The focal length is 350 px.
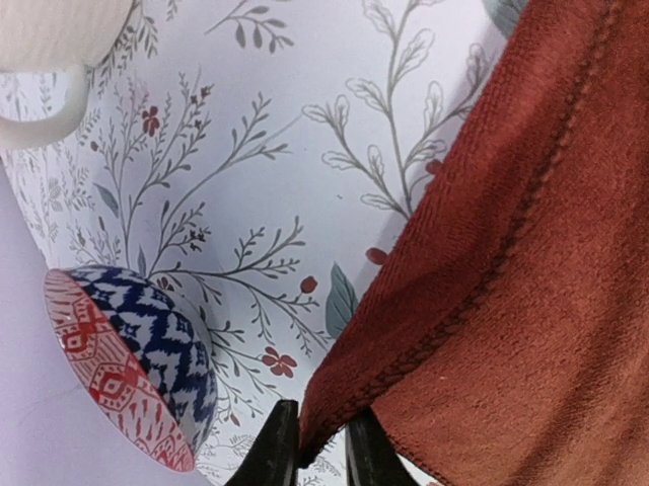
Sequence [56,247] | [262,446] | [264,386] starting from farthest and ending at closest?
[56,247] → [264,386] → [262,446]

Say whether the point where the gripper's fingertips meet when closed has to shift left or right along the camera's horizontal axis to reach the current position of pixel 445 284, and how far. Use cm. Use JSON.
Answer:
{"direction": "right", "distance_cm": 3.7}

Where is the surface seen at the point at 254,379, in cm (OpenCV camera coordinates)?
(-3.5, 7.3, 16.6)

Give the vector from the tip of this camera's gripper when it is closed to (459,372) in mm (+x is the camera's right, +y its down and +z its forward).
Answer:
(47, -6, 13)

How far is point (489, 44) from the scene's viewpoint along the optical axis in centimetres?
7.3

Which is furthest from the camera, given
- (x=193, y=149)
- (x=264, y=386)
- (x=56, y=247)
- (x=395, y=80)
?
(x=56, y=247)

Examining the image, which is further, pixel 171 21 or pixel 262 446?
pixel 171 21

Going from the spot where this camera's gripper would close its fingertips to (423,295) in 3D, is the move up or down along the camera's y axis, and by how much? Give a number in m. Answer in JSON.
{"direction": "up", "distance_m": 0.034}

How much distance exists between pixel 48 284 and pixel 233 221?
0.10 metres

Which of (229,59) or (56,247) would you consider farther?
(56,247)

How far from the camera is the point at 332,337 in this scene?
131 mm

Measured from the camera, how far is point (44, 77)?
18.4 centimetres

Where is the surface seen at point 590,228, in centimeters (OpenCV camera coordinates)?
(7.3, -0.3, 7.4)

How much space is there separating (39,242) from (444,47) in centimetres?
39.9

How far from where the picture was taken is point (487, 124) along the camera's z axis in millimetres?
79

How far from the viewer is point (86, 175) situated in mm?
184

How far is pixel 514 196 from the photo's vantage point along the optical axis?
8.3 centimetres

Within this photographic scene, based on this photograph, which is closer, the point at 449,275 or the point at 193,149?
the point at 449,275

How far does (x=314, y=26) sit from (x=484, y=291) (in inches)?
3.74

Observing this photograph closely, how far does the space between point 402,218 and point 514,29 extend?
64 millimetres

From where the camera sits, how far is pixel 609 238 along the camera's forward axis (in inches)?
2.83

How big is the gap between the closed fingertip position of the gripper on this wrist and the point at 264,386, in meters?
0.08

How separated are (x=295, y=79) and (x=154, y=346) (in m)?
0.10

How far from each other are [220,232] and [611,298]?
14.4 cm

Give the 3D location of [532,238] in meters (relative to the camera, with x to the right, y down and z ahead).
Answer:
(0.058, 0.000, 0.083)

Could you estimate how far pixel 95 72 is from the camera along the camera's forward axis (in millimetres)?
149

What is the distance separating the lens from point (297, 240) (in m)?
0.12
